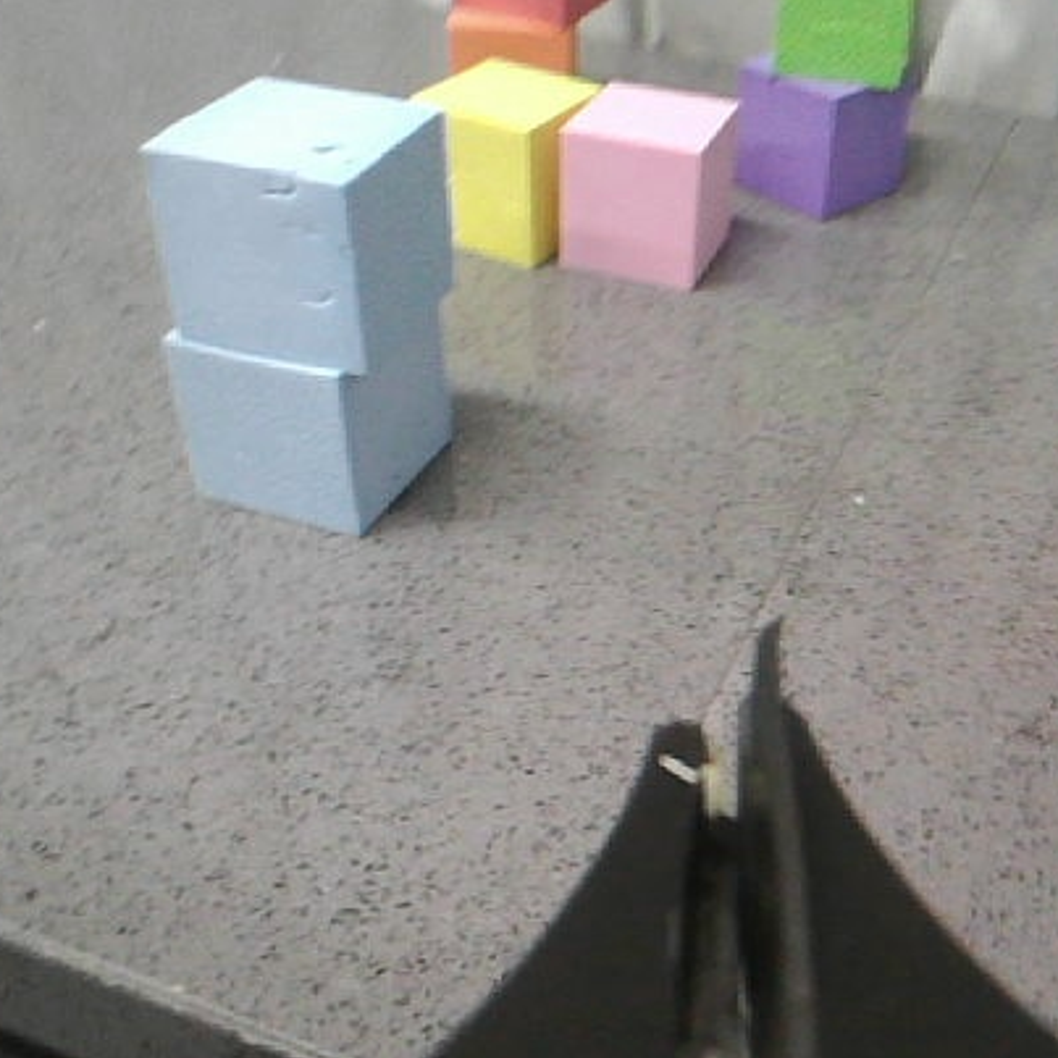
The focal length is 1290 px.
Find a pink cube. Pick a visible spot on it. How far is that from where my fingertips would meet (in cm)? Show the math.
Where the fingertips would meet: at (742, 818), depth ≈ 11.7 cm
Pink cube: at (649, 150), depth ≈ 51.8 cm
Forward = object depth - fingertip depth = 51.8 - 11.7 = 40.1 cm
Right of the fingertips ≈ -2.7 cm
Down from the fingertips ≈ -15.7 cm
Total distance = √(forward² + right² + down²) = √(40.1² + (-2.7)² + (-15.7)²) = 43.1 cm
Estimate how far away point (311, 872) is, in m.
0.304
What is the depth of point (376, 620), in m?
0.375
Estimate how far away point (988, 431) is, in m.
0.475
